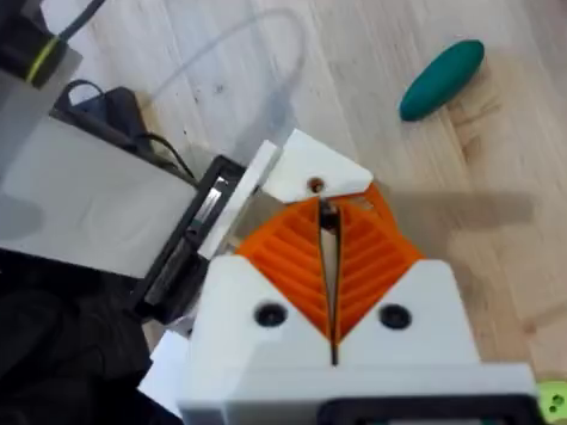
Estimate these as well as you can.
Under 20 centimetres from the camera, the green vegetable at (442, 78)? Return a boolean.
false

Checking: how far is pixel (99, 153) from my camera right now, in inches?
8.2

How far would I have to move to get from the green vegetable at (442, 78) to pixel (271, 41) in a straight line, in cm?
17.2

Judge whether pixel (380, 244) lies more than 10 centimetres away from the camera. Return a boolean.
true

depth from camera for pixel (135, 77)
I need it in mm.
470

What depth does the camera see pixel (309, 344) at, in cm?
10.7

